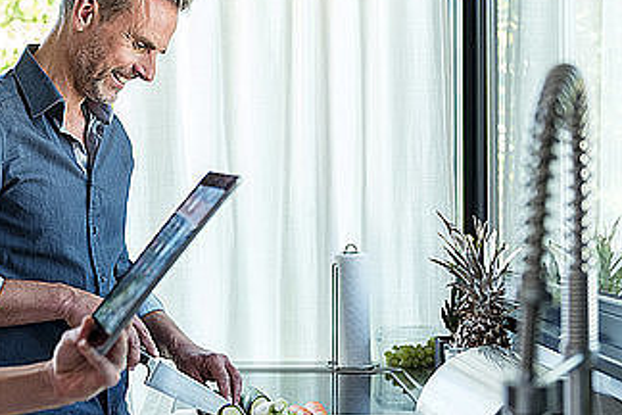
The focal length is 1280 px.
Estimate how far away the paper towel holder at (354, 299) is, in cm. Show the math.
Edges: (352, 243), (352, 371)
Actual span ≈ 23.7 cm
Span in pixels = 371 − 243 = 128 px
Distance from the camera = focal length × actual span ÷ span in pixels = 1280 × 23.7 ÷ 128 = 237.0 cm
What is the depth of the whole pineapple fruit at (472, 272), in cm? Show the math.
Edges: (474, 218), (472, 347)
Actual span ≈ 18.2 cm
Span in pixels = √((474 − 472)² + (347 − 218)²) = 129 px
Distance from the camera = focal length × actual span ÷ span in pixels = 1280 × 18.2 ÷ 129 = 180.6 cm
